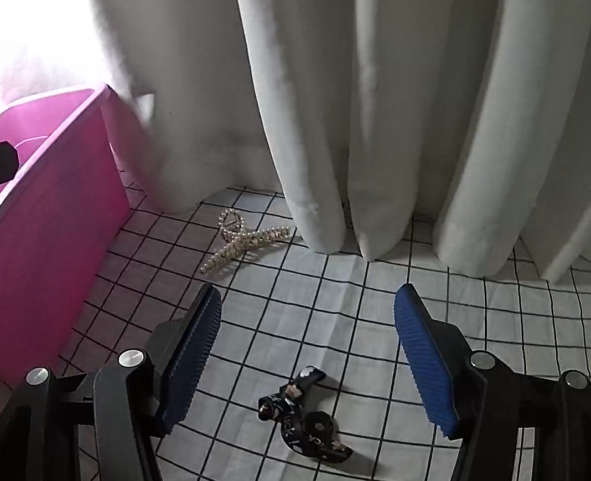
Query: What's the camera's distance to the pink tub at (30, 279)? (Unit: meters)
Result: 0.256 meters
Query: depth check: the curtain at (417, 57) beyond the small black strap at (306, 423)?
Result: No
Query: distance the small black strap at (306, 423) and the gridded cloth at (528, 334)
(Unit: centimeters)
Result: 24.9 centimeters
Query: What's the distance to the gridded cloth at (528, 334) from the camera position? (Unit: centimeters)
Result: 29.8 centimeters
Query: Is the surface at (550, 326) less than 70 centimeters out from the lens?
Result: Yes
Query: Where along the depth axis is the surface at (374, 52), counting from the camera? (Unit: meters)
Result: 0.216 meters
